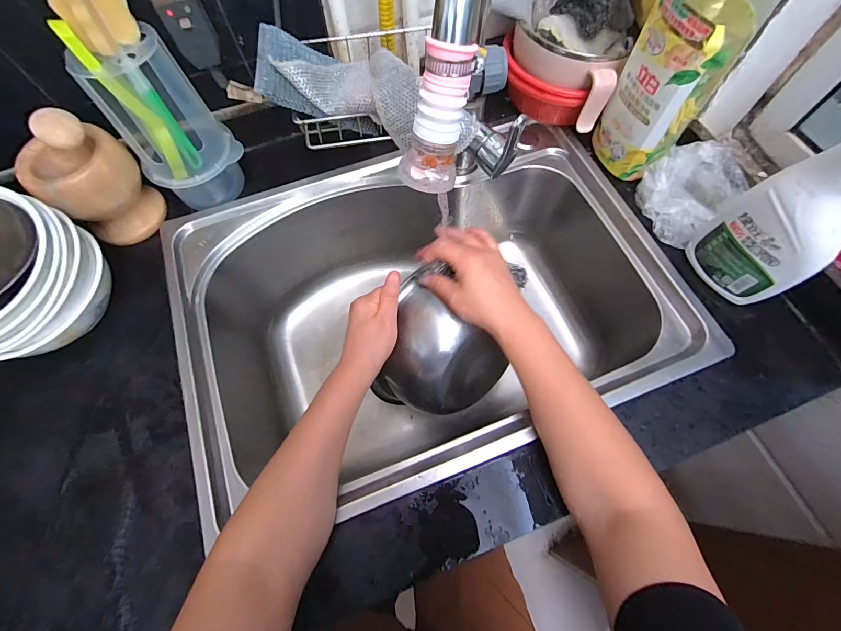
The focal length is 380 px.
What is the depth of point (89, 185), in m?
0.387
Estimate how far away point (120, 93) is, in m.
0.381
